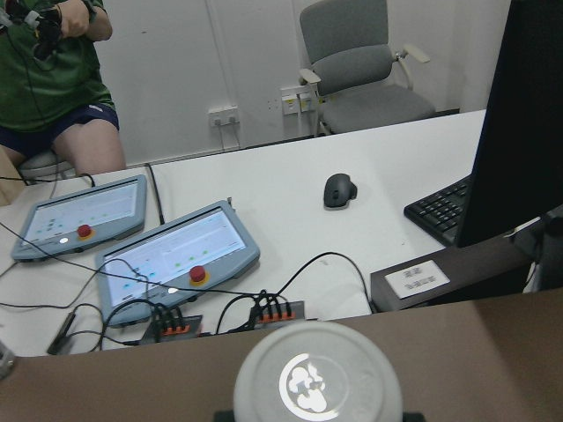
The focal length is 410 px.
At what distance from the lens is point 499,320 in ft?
1.632

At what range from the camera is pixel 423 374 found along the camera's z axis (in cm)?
46.1

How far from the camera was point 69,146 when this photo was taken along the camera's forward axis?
1312mm

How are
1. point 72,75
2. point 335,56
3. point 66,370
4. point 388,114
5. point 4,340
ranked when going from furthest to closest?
point 335,56 > point 388,114 > point 72,75 > point 4,340 > point 66,370

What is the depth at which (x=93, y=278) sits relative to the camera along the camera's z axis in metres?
0.826

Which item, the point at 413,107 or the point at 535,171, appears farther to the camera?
the point at 413,107

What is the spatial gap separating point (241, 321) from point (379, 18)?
180.5 centimetres

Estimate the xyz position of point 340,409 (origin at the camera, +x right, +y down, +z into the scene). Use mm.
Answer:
(25, 85, 175)

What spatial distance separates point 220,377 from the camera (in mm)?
499

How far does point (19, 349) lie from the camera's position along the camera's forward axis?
0.718 metres

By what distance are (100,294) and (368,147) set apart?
0.711m

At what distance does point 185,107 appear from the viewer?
7.705 ft

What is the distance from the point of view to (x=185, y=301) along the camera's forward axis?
733 millimetres

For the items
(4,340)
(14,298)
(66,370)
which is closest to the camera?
(66,370)

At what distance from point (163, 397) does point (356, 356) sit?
38.0 centimetres

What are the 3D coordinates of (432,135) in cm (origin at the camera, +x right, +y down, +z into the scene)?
(39.0, -19.6, 105.2)

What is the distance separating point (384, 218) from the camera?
0.832 m

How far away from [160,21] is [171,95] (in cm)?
39.0

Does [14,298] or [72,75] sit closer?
[14,298]

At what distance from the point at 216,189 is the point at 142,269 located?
0.302 meters

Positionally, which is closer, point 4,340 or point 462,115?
point 4,340

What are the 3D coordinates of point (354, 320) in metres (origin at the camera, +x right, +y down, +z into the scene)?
(0.095, 0.142, 0.529)

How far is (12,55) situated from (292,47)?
4.471ft
